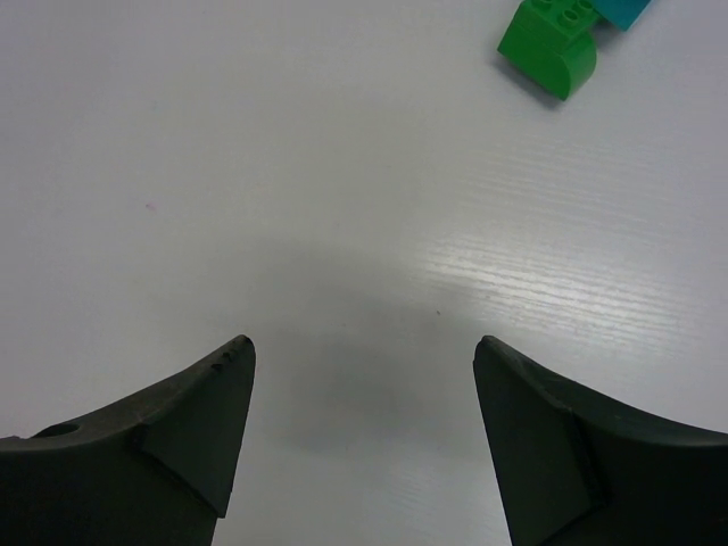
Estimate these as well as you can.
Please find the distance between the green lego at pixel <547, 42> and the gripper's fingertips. Estimated at 183mm.
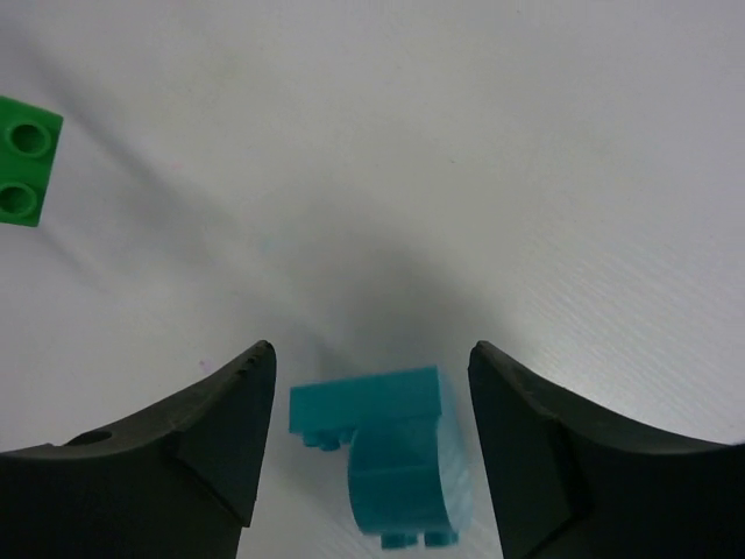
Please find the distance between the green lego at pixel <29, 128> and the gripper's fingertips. Estimated at 112mm.
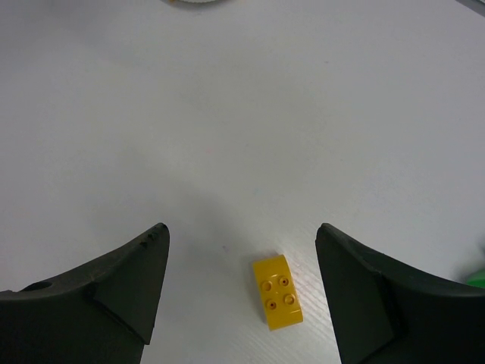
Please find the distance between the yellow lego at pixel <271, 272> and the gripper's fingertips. Estimated at 135mm.
